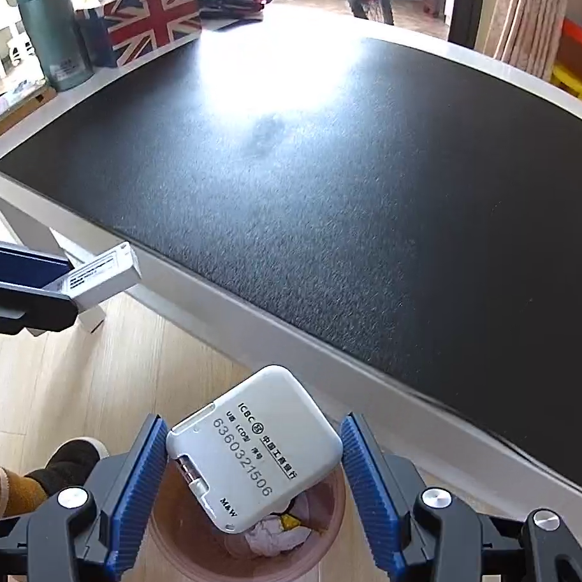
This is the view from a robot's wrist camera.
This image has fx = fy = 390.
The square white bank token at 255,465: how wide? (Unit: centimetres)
4.7 cm
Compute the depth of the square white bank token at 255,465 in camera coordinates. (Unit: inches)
4.5 in
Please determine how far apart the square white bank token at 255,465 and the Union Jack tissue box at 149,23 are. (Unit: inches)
21.2 in
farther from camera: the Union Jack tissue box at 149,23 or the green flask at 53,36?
the Union Jack tissue box
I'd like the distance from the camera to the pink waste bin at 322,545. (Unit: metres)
0.343 m
